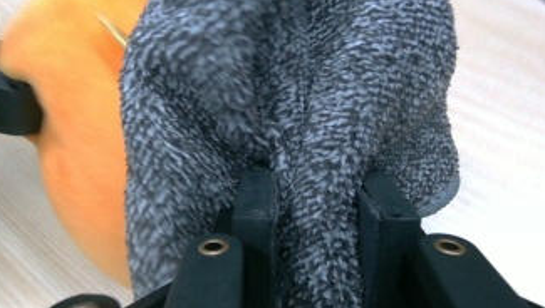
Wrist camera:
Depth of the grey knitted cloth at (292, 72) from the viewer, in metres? 0.09 metres
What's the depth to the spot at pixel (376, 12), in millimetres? 88 millimetres
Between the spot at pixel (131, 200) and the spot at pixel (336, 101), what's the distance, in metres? 0.06 metres
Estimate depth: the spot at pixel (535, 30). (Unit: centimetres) 26 centimetres
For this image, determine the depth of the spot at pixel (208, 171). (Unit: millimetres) 89 millimetres
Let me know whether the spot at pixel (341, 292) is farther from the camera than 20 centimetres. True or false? false
